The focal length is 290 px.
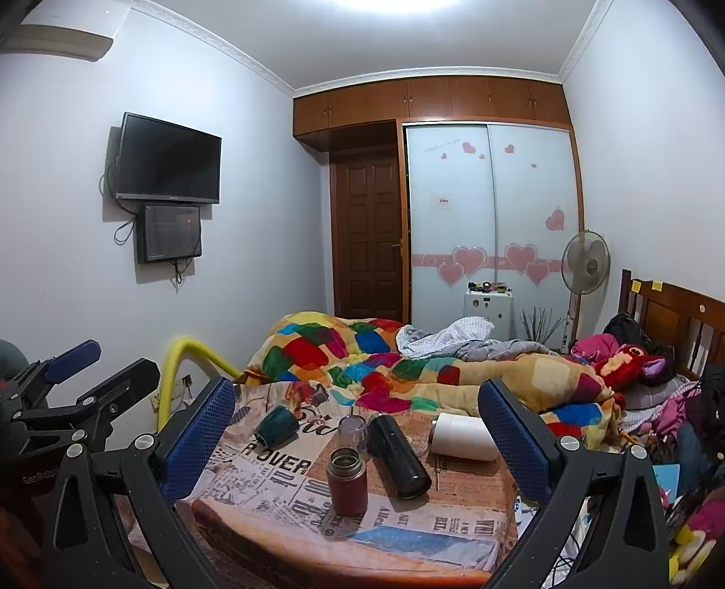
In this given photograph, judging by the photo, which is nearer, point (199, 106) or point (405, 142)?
point (199, 106)

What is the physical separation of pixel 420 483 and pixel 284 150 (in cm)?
265.0

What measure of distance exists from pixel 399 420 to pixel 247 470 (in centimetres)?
42.3

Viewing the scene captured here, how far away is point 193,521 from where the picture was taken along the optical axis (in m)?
0.330

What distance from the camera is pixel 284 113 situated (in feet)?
7.397

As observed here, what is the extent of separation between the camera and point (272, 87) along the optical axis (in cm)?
199.8

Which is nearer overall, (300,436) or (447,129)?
(300,436)

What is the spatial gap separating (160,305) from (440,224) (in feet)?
6.758

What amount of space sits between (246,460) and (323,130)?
2631 mm

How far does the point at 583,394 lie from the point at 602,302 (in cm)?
140.3

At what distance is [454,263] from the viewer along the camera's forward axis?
2.267 m

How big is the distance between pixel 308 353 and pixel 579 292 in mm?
1752

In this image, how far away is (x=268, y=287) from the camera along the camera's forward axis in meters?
2.248

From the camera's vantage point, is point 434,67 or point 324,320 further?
point 434,67

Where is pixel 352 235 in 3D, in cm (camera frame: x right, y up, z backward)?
(-10.3, 64.6, -312.2)

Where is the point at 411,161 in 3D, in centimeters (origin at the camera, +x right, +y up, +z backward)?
(41.5, 111.3, -223.2)

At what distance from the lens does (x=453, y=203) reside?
218.7cm

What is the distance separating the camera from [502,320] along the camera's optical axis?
1883mm

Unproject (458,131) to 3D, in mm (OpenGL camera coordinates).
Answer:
(805, 1359, -2048)

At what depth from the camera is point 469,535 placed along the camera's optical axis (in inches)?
11.95

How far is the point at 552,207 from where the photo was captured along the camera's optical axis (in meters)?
1.906

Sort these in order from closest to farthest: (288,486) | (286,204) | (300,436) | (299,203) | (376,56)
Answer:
1. (288,486)
2. (300,436)
3. (376,56)
4. (286,204)
5. (299,203)

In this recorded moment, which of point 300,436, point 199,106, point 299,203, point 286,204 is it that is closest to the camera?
point 300,436
